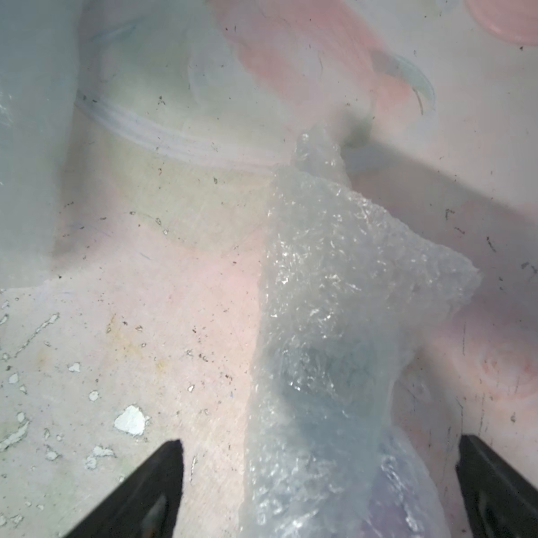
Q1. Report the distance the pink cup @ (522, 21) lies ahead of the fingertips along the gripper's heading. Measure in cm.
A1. Around 18.0 centimeters forward.

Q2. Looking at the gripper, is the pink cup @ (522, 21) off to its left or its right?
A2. Should be right.

